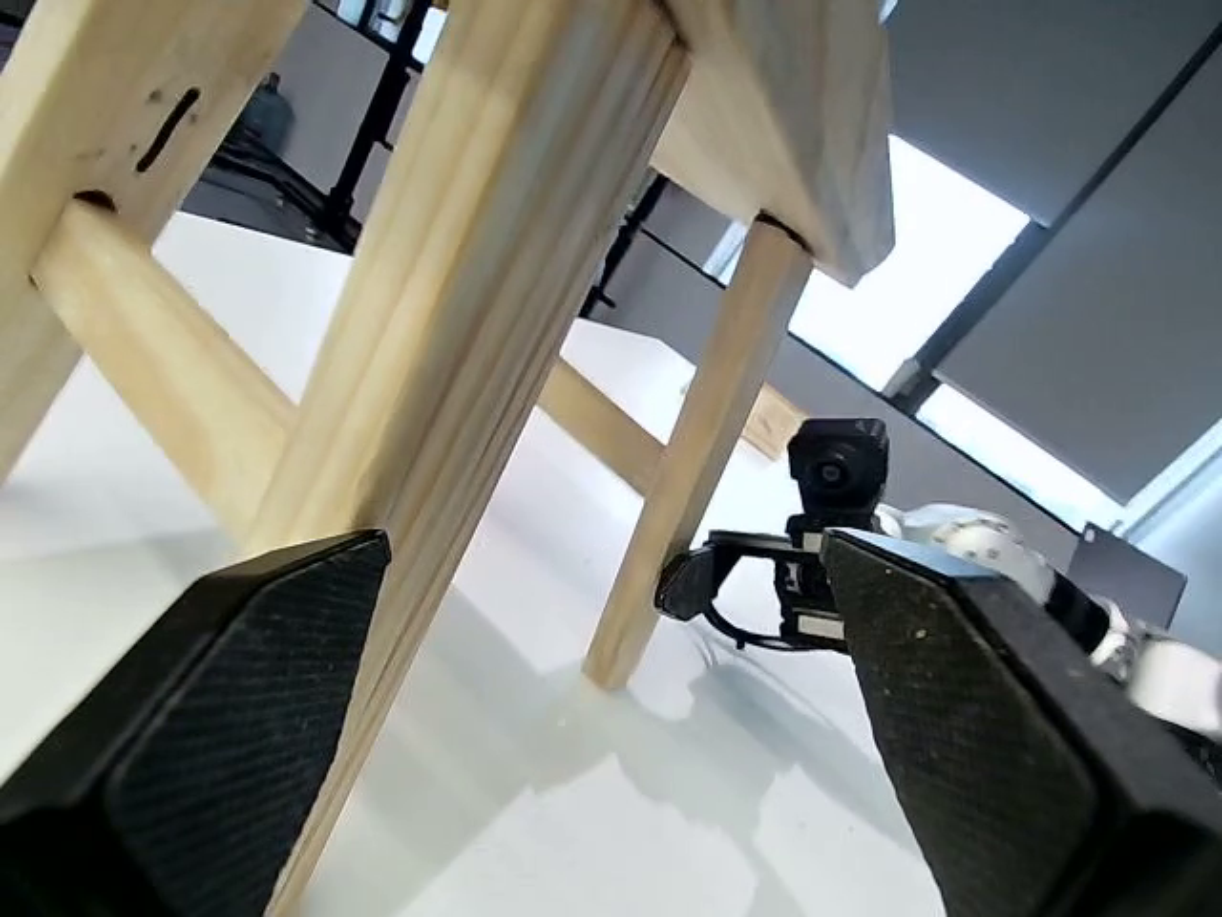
Query: For someone standing in front of the camera and facing it, is the oval mortise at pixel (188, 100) to their right or left?
Result: right
Query: Would a gripper nudging the oval mortise straight to the image's closest side edge push it right or left?
Result: left
